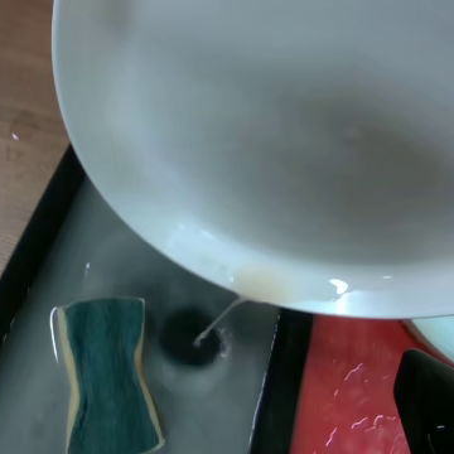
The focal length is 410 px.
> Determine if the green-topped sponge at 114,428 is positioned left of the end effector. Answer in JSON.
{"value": true}
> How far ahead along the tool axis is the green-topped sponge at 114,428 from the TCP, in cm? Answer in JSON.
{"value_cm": 8.1}
